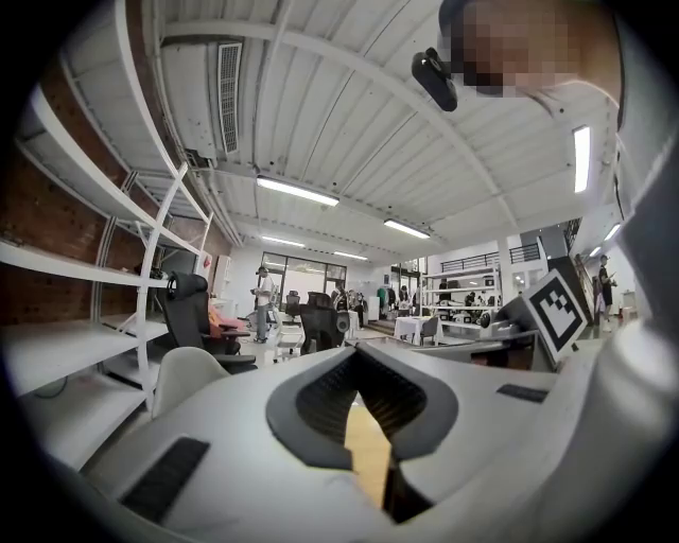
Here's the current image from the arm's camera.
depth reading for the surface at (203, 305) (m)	1.33
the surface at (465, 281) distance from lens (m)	3.17
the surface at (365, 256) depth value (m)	4.70
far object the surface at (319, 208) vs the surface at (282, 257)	surface at (282, 257)
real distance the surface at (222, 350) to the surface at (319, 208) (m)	2.77
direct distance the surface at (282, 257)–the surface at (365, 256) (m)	2.51
